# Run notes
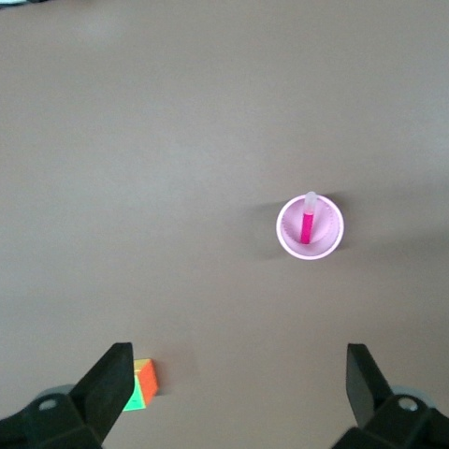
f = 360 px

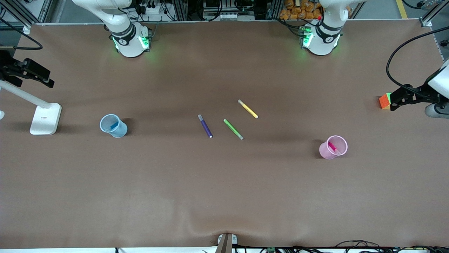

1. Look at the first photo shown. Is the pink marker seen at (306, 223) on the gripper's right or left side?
right
